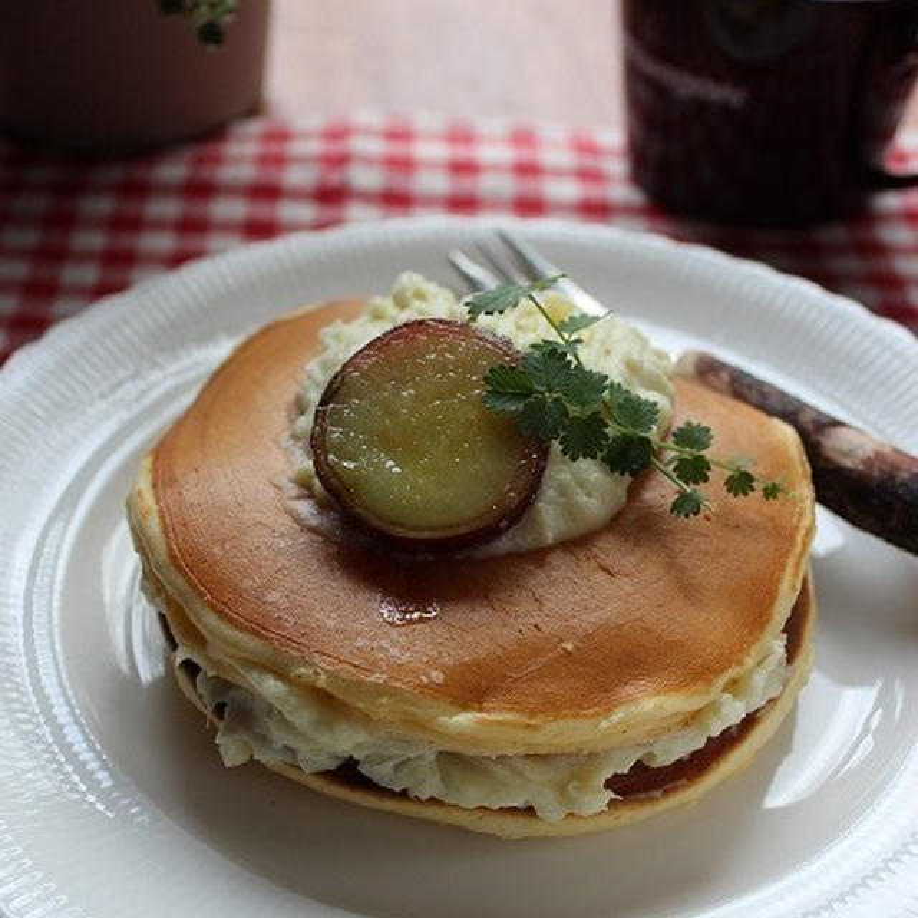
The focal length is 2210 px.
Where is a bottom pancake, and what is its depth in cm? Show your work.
Location: (628, 788)
Edges: (267, 765), (783, 719)
Size in the image = √((783 − 267)² + (765 − 719)²) = 518 px
Physical size ≈ 9.4 cm
Depth = focal length × physical size ÷ size in the image = 2210 × 9.4 ÷ 518 = 40.1 cm
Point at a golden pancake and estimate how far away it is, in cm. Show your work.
Location: (491, 613)
Edges: (135, 532), (806, 653)
Size in the image = √((806 − 135)² + (653 − 532)²) = 682 px
Physical size ≈ 12.2 cm
Depth = focal length × physical size ÷ size in the image = 2210 × 12.2 ÷ 682 = 39.5 cm
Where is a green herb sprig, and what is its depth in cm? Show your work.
Location: (603, 409)
Edges: (465, 303), (775, 498)
Size in the image = √((775 − 465)² + (498 − 303)²) = 366 px
Physical size ≈ 6.7 cm
Depth = focal length × physical size ÷ size in the image = 2210 × 6.7 ÷ 366 = 40.5 cm
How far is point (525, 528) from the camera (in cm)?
40.3
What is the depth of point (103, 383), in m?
0.488
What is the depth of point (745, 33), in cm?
54.6
